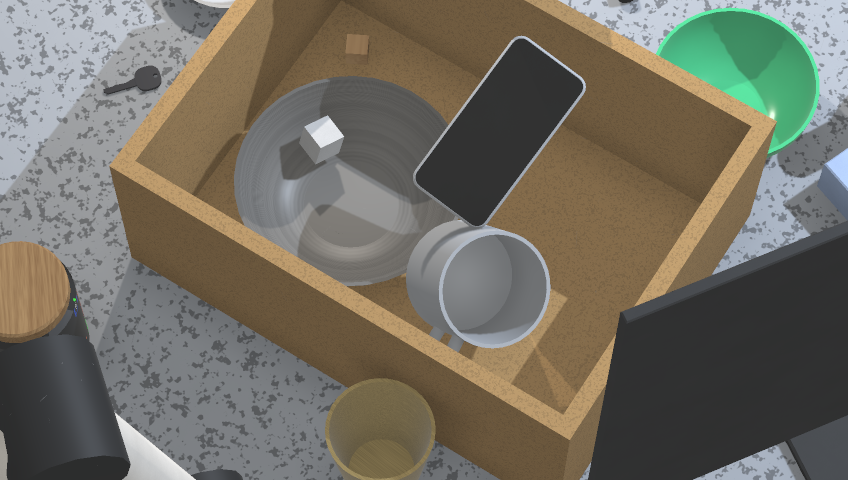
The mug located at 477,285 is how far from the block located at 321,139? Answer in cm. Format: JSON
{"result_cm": 17}

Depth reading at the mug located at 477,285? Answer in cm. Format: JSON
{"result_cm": 205}

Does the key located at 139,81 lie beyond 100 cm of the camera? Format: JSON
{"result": true}

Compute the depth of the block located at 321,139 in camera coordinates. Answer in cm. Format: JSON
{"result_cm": 209}

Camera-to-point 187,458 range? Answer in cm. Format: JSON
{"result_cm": 202}

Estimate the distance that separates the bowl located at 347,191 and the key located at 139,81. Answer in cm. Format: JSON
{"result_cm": 20}

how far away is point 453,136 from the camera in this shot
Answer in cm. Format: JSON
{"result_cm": 198}

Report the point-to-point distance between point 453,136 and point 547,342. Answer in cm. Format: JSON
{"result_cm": 20}

